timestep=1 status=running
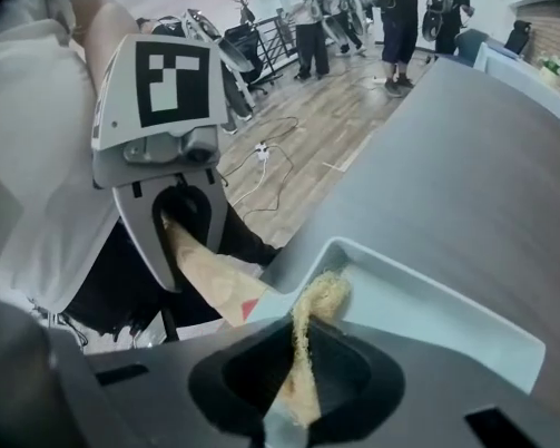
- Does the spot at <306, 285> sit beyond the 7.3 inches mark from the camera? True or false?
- False.
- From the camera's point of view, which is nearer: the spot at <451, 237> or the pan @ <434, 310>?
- The pan @ <434, 310>.
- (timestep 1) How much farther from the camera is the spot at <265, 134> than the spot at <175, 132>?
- 64.5 inches.
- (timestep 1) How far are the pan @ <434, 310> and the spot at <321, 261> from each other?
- 4.0 inches.
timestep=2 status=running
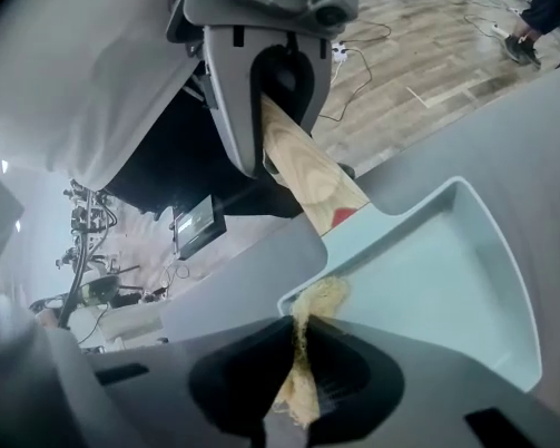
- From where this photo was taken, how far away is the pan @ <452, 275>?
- 3.4 inches.
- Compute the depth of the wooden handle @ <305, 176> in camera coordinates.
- 4.2 inches.
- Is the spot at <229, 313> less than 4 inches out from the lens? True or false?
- False.
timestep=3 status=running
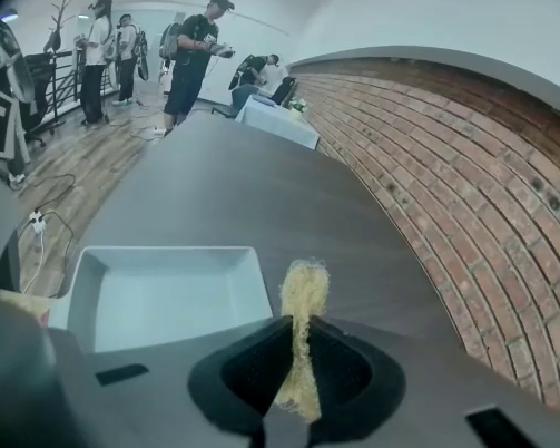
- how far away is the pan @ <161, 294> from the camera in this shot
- 6.3 inches.
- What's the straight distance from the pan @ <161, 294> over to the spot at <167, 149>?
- 13.8 inches.
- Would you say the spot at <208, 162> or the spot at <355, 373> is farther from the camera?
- The spot at <208, 162>.
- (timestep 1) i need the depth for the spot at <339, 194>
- 7.0 inches.
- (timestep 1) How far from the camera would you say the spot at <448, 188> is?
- 5.1 inches.
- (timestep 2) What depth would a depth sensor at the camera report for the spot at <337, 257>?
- 4.3 inches.
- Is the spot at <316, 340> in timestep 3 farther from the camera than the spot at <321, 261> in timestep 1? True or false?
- False.
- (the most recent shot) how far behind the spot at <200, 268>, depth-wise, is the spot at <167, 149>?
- 6.4 inches.
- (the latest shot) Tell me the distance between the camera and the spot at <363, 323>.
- 8.9 inches.
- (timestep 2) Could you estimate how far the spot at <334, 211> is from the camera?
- 4.2 inches.
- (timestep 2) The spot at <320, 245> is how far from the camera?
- 5.8 inches.
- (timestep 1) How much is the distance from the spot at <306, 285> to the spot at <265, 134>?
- 76.3 inches.
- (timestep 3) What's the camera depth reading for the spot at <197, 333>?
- 5.8 inches.
